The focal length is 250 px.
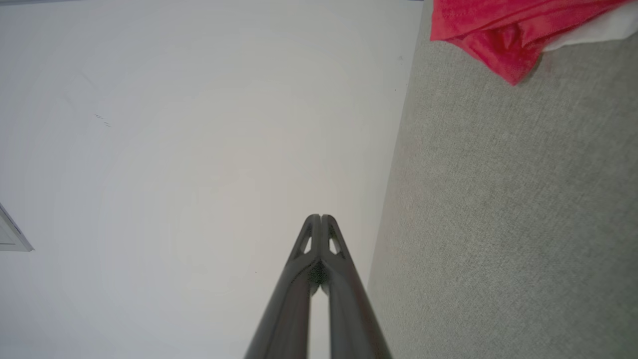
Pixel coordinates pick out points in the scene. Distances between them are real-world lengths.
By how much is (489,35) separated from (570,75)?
0.156ft

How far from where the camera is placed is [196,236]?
65.2 cm

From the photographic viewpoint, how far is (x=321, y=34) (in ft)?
1.635

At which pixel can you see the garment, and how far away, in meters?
(503,30), 0.137 meters

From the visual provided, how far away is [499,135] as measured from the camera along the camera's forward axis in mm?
160

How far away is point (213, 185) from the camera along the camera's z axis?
0.600 m

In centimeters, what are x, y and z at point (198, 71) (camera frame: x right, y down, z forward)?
(-24.7, -21.9, 50.0)

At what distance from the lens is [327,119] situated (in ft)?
1.844

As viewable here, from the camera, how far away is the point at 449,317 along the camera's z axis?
21.2 centimetres

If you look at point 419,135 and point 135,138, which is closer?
point 419,135

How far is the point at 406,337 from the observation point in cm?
30.2

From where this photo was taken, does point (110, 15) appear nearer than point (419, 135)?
No

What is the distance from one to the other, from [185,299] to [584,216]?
0.892 metres

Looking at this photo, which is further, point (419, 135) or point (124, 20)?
point (124, 20)

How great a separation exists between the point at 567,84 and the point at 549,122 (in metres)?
0.020

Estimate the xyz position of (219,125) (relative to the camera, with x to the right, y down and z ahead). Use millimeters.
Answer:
(-221, -117, 547)

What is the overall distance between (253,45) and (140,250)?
0.606 metres

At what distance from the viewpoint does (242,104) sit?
53.4cm
